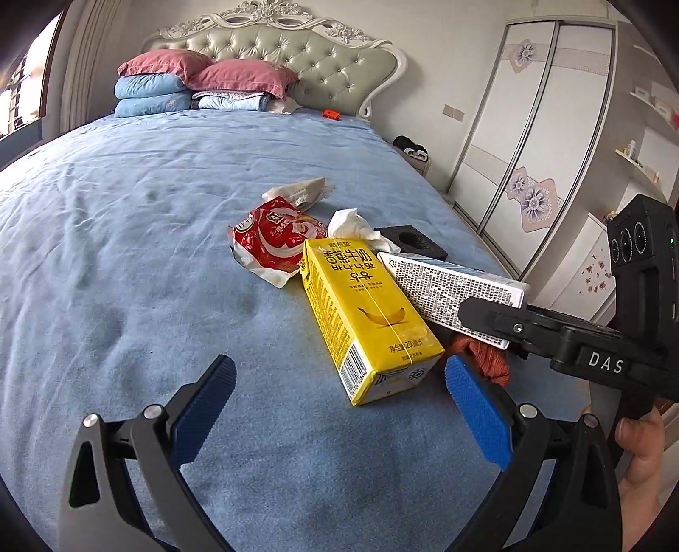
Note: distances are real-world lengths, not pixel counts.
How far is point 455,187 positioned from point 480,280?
2268 mm

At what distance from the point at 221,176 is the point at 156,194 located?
116 mm

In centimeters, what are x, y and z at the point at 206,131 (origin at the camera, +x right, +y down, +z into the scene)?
(-40.0, -45.5, 60.6)

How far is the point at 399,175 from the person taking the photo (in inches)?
24.20

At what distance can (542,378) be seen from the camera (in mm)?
193

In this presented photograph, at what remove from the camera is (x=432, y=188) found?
0.621 metres

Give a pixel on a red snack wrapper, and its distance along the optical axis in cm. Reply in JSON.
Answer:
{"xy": [276, 236], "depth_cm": 22.8}

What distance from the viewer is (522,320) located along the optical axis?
0.111m

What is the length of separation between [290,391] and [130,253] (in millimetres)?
196

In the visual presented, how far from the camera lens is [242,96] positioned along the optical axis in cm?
112.3

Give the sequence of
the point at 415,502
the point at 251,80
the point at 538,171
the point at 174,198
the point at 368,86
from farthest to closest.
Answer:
the point at 368,86 → the point at 538,171 → the point at 251,80 → the point at 174,198 → the point at 415,502

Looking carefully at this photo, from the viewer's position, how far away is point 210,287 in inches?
7.22

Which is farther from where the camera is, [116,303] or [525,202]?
[525,202]

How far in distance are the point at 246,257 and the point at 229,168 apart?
282 mm

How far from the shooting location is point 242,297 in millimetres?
185

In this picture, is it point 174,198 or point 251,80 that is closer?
point 174,198

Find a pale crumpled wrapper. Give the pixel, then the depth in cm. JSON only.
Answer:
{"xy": [299, 192], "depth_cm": 30.0}

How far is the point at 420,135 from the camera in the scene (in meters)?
1.838

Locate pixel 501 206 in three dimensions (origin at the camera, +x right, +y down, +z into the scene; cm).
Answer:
(110.5, -53.3, 149.6)

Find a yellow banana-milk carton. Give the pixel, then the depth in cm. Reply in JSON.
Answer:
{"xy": [365, 314], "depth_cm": 14.6}
